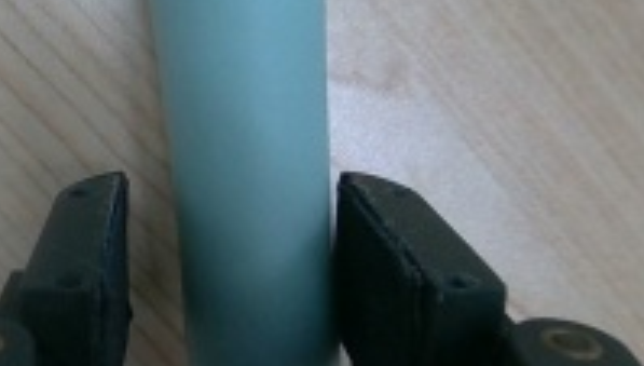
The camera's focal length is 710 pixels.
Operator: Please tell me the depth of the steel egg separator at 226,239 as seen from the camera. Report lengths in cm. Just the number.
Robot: not visible
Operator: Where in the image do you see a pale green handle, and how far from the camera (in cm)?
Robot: 244,66, 8.0 centimetres
